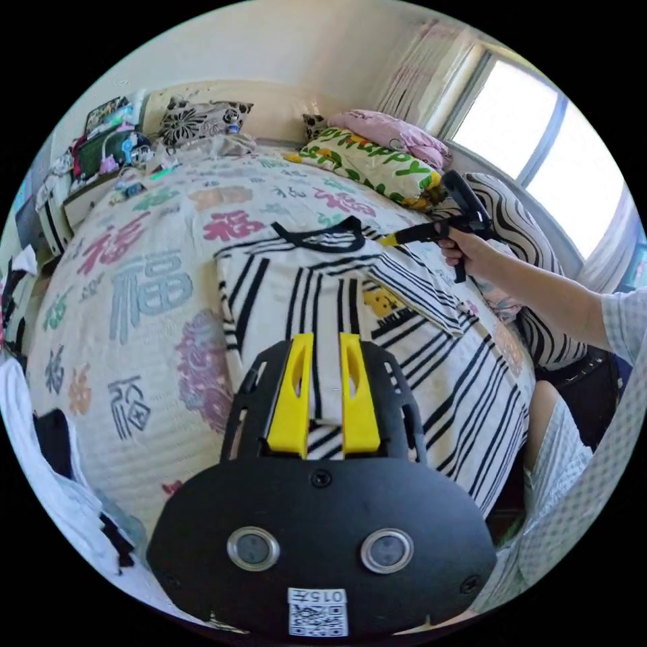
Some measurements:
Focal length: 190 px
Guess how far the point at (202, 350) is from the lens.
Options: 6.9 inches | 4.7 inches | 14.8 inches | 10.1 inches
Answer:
6.9 inches
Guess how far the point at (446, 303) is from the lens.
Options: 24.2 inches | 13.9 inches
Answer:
13.9 inches
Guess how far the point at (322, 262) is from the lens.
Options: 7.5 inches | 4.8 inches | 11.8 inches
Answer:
11.8 inches
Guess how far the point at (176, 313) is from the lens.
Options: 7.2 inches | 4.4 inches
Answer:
7.2 inches
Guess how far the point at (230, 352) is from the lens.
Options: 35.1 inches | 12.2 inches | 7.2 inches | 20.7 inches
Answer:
7.2 inches
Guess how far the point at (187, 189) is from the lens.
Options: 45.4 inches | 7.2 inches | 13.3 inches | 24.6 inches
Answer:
13.3 inches
